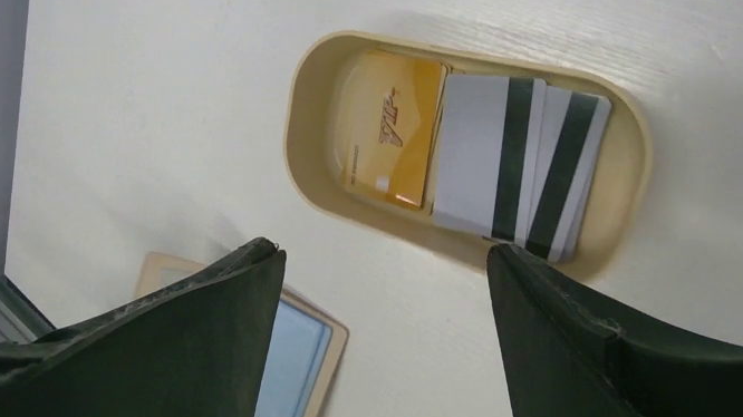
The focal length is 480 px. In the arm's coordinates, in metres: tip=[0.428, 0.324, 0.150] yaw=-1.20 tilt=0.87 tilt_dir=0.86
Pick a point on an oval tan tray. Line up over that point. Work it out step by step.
Oval tan tray: at (299, 148)
Going straight down, the gripper lands at: (499, 198)
Offset right in the image ≈ -0.114 m
Offset up in the image ≈ 0.024 m
Image right, in the arm's axes = (cos(yaw), sin(yaw)) = (cos(-1.20), sin(-1.20)) = (0.362, -0.932)
Image up, in the arm's axes = (-sin(yaw), cos(yaw)) = (0.932, 0.362)
Move = offset right * image right + offset up * image up = -0.114 * (0.362, -0.932) + 0.024 * (0.932, 0.362) = (-0.019, 0.115) m
New position = tip + move = (0.428, 0.324) + (-0.019, 0.115) = (0.409, 0.439) m
Distance to move = sqrt((-0.019)^2 + 0.115^2) = 0.117 m
Lined up already (within 0.02 m)? 0.117 >= 0.02, so no
